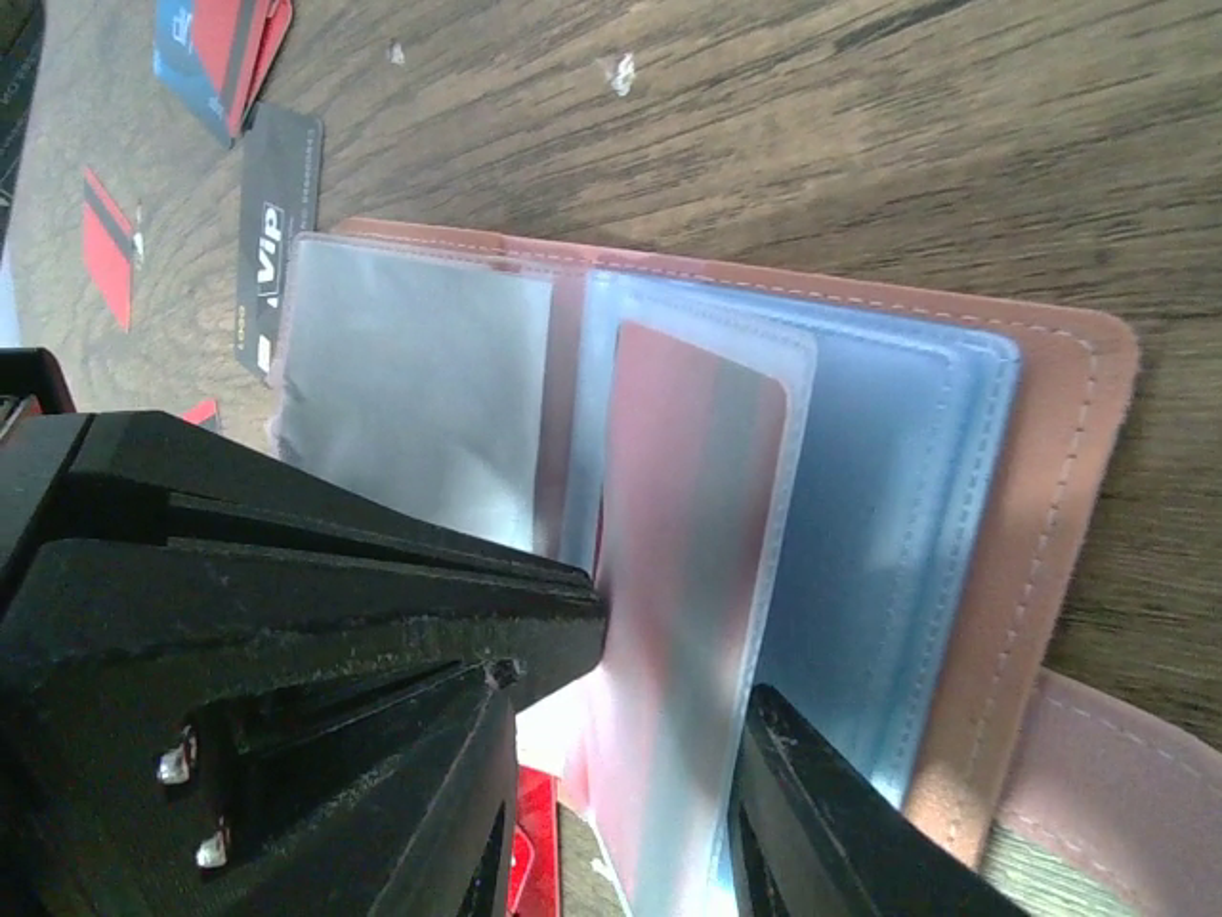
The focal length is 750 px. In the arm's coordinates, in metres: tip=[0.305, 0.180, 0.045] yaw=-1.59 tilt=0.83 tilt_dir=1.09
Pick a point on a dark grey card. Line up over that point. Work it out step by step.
Dark grey card: pixel (281, 148)
Where the gripper would land: (670, 704)
Error right in the image ≈ -0.165 m
Error up in the image ≈ 0.113 m
Image right, in the arm's axes = (cos(yaw), sin(yaw)) = (cos(-1.59), sin(-1.59)) = (-0.019, -1.000)
Image up, in the arm's axes = (-sin(yaw), cos(yaw)) = (1.000, -0.019)
Move = error right * image right + error up * image up = -0.165 * (-0.019, -1.000) + 0.113 * (1.000, -0.019) = (0.116, 0.163) m
Goal = tip + move = (0.305, 0.180) + (0.116, 0.163) = (0.421, 0.343) m
Length of the move = sqrt(0.116^2 + 0.163^2) = 0.200 m
Lined up already (within 0.02 m)? 0.200 >= 0.02, so no
